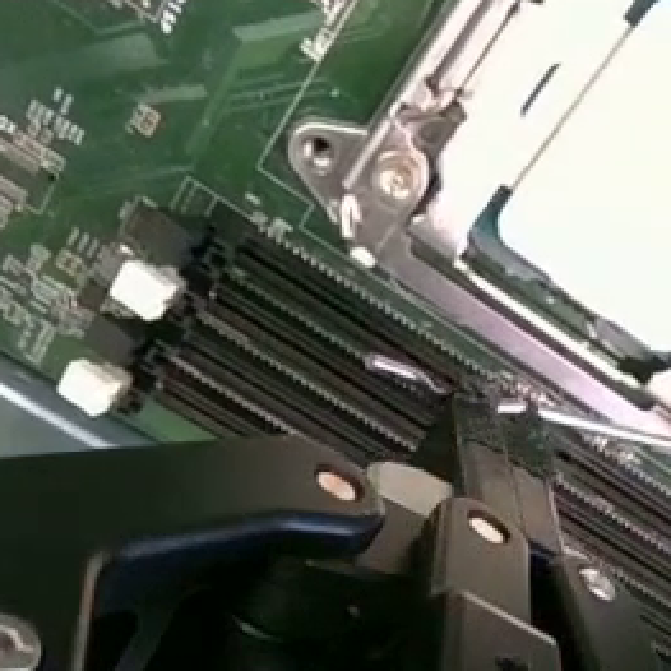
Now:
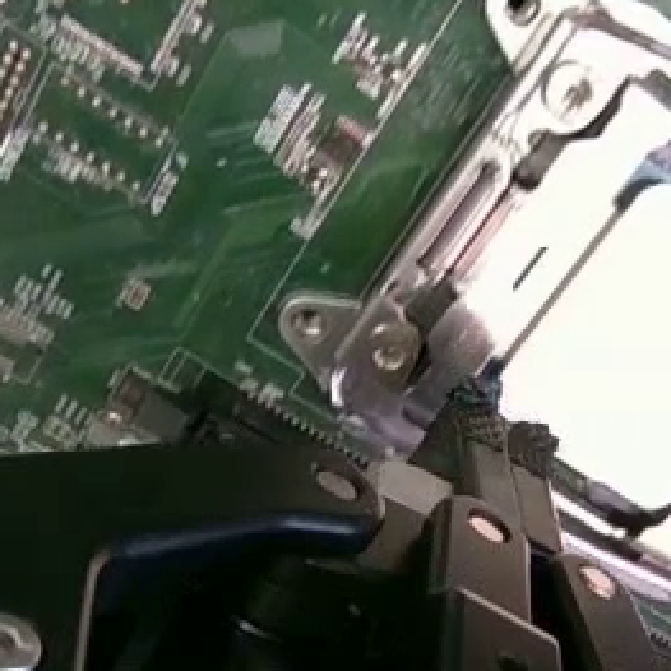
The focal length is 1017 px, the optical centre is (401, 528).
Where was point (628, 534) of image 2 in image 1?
[639, 381]
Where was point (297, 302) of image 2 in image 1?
[306, 128]
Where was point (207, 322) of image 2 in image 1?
[217, 150]
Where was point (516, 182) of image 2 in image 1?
out of view
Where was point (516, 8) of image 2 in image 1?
out of view
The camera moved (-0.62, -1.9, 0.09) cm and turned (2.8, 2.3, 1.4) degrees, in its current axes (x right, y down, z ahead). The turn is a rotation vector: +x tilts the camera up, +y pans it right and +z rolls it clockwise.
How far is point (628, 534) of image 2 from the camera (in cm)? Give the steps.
Match in image 1: (639, 381)
Lens distortion: small
With the camera's turn undone = (639, 381) rotated by (-2.8, -2.3, -1.4) degrees = (592, 427)
Shift in y = 427 − 534 = -107 px
Pixels from centre = 427 − 528 = -101 px
Depth = (focal length × move down − pixels from centre × move ahead) ÷ shift = (1017 × (-1.9) − (-101) × 0.09) ÷ (-107) = (-1932.3 − (-9.09)) ÷ (-107) = -1923.21 ÷ (-107) = 18.0 cm
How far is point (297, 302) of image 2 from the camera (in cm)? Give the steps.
Match in image 1: (306, 128)
Lens distortion: small
With the camera's turn undone = (306, 128) rotated by (-2.8, -2.3, -1.4) degrees = (258, 186)
Shift in y = 186 − 302 = -116 px
Pixels from centre = 186 − 528 = -342 px
Depth = (focal length × move down − pixels from centre × move ahead) ÷ shift = (1017 × (-1.9) − (-342) × 0.09) ÷ (-116) = (-1932.3 − (-30.78)) ÷ (-116) = -1901.52 ÷ (-116) = 16.4 cm
